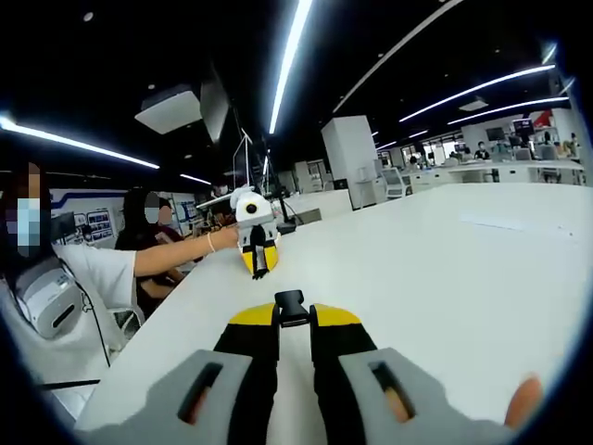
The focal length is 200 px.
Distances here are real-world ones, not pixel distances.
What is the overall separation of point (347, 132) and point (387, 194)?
91.38 inches

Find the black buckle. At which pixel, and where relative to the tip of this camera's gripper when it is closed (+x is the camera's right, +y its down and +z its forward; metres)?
[291,304], offset (-0.014, -0.002, -0.008)

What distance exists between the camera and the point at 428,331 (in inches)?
4.15

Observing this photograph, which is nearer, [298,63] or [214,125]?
[214,125]

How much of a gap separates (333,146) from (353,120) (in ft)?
3.179

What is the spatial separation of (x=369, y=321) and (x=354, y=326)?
79 mm

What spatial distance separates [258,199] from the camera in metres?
0.375

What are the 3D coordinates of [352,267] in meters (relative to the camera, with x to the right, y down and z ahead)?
(0.081, 0.064, 0.264)

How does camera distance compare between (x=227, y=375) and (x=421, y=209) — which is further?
(x=421, y=209)

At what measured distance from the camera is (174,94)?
1.781 metres

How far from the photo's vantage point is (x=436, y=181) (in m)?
2.133

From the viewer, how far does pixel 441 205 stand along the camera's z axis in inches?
17.99

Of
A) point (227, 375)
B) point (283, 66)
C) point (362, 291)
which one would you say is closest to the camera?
point (227, 375)

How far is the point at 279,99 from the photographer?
308.5cm

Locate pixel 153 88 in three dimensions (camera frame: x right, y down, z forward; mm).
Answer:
(-1872, -1758, 1572)

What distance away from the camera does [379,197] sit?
3.689 m

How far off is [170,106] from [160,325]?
298.3 centimetres

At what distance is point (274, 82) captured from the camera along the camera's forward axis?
2.710 metres
